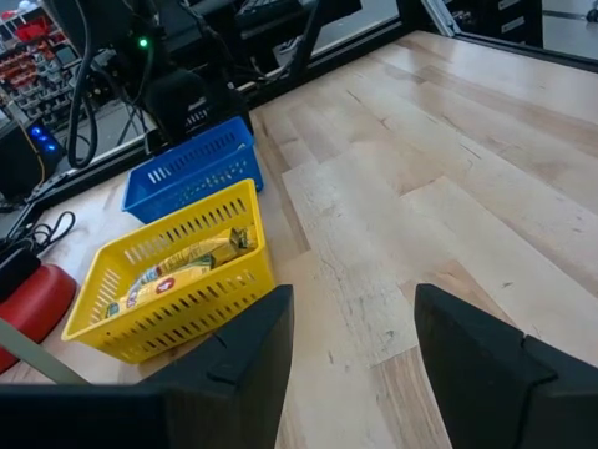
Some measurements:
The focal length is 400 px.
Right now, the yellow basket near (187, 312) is 0.209 m from the gripper tips.
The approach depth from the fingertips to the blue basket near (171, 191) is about 0.302 m.
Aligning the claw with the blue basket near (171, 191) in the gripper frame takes 0.163 m left and 0.049 m down.
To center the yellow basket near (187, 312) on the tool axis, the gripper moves 0.105 m left and 0.098 m down.
